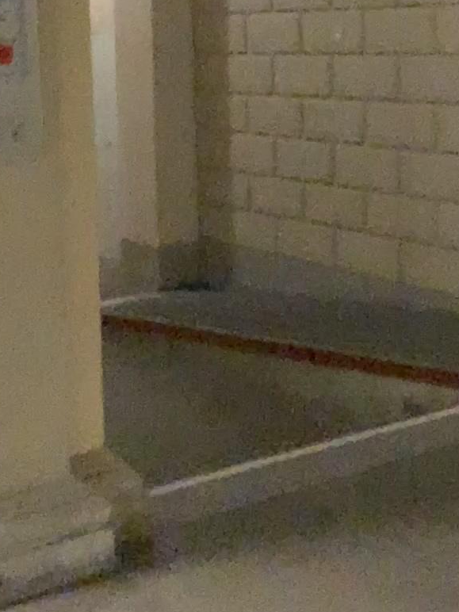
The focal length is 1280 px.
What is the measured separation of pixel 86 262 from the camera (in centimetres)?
367

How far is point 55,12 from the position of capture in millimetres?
3495

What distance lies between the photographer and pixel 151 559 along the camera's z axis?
150 inches

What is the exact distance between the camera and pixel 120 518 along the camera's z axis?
149 inches

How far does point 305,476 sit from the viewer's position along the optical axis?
14.2 feet
